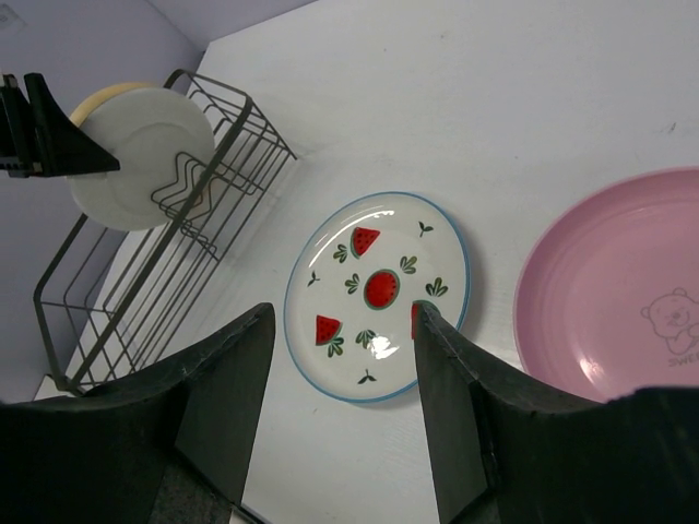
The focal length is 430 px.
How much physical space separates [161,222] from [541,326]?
49.5 centimetres

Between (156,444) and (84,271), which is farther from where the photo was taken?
(84,271)

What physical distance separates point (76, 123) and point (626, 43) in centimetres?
54.2

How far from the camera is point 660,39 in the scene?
35.2 centimetres

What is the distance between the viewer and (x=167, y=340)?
0.589m

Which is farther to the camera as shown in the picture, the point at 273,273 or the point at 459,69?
the point at 273,273

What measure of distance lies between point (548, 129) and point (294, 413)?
36.0 cm

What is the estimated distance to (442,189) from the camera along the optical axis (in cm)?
42.2

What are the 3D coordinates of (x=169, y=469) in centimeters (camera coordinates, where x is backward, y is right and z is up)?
(-7.0, -3.1, -3.5)

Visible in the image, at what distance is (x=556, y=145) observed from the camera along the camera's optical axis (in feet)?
1.216

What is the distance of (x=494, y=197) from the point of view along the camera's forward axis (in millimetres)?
387

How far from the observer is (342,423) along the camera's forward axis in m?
0.393

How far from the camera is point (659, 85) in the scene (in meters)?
0.339

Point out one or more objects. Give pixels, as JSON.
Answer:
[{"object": "rack", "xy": [164, 262]}]

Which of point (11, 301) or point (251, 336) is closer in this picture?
point (251, 336)

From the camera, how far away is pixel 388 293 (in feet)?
1.331

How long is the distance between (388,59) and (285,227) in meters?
0.249

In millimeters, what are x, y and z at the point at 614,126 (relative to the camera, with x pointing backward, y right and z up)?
(-348, 209, 109)
